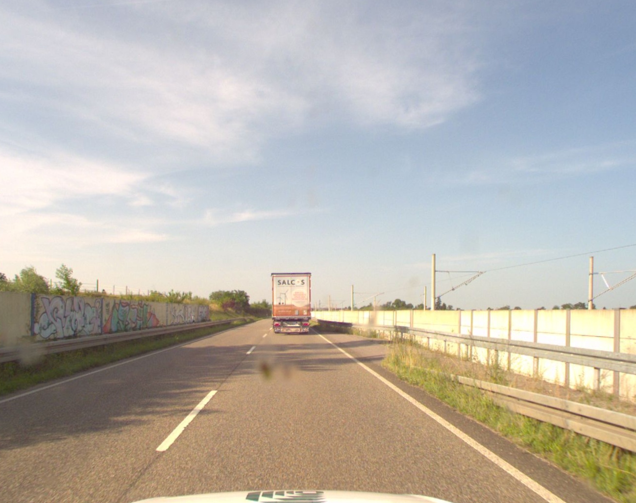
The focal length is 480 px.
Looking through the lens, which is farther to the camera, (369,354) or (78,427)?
(369,354)

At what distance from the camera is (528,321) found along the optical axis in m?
23.2

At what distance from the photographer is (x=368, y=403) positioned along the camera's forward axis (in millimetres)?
7559

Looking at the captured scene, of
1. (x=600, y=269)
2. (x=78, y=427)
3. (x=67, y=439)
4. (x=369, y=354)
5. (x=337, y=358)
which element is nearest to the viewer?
(x=67, y=439)

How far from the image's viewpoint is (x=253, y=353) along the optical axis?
16.3m

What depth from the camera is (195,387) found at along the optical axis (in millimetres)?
9056

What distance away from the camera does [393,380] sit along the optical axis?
10019 millimetres

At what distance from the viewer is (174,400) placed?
7620 mm

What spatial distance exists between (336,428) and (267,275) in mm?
24700

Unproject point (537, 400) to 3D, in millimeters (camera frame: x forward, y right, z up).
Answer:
(5694, 2581, -1755)

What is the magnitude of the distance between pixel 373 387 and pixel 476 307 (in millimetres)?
22060

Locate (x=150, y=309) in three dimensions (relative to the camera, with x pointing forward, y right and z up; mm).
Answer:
(28410, -10438, -3508)

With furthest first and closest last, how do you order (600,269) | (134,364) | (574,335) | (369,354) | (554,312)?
(600,269), (554,312), (574,335), (369,354), (134,364)

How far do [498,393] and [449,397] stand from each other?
918mm

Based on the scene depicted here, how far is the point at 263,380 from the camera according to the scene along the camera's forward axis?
32.7ft

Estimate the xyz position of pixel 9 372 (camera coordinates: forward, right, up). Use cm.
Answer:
(946, -664, -255)

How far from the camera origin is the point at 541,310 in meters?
22.2

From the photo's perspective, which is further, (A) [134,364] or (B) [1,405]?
(A) [134,364]

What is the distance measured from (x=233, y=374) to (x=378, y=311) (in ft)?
165

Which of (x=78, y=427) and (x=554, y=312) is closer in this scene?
(x=78, y=427)

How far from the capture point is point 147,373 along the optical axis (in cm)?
1121

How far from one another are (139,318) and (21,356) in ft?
54.6

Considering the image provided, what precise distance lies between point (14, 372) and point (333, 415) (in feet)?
24.9
